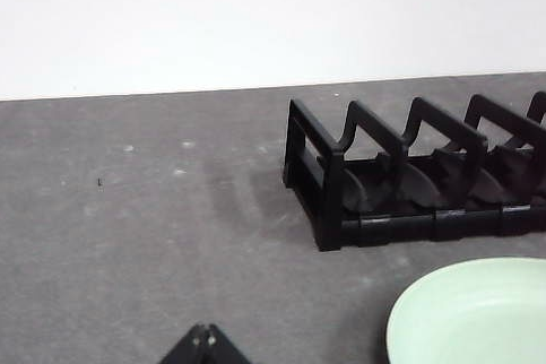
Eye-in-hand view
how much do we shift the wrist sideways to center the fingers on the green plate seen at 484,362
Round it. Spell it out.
six inches right
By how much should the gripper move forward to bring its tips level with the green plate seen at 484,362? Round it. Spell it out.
five inches
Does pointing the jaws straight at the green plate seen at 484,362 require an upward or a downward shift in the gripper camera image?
down
